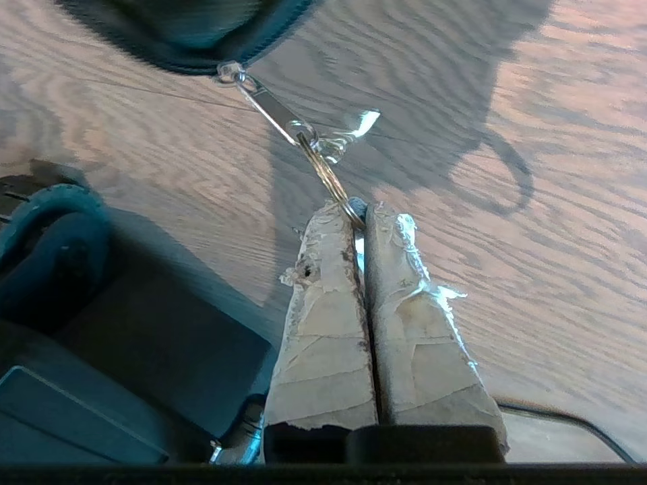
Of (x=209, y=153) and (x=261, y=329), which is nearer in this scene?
(x=209, y=153)

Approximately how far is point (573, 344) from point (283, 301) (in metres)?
0.288

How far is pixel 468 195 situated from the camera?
32.1 centimetres

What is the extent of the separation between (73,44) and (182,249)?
0.218 meters

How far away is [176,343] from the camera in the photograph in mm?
396

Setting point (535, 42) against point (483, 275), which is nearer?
point (535, 42)

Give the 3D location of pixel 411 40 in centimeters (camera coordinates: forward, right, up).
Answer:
(25.8, 5.2, 12.0)

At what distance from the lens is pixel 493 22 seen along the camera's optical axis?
0.239 metres

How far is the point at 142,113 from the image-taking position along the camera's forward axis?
0.355 m

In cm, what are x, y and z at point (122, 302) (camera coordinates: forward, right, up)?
(40.5, -19.0, -5.7)

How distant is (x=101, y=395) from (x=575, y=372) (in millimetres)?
421

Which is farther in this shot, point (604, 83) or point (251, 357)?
point (251, 357)

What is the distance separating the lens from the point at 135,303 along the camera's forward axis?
410 millimetres

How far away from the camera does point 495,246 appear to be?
13.65 inches

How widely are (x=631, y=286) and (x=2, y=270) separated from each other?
1.645 ft

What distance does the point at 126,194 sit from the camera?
0.432 meters

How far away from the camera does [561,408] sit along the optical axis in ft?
1.540

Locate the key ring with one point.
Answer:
[328,177]
